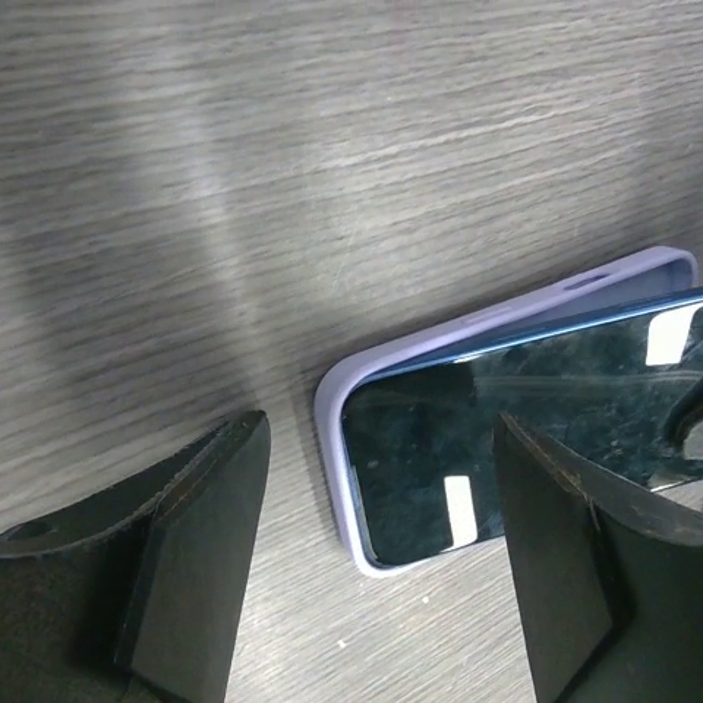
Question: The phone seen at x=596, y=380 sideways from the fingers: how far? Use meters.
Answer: Right: 0.065 m

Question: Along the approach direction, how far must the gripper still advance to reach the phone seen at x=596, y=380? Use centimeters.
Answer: 2.2 cm

